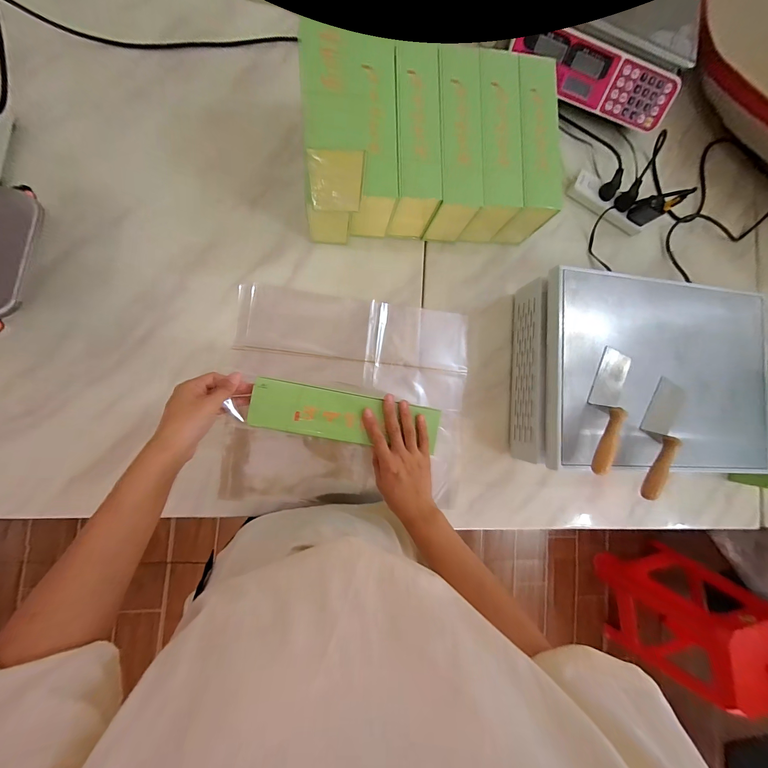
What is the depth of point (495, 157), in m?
0.540
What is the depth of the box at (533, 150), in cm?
59.1
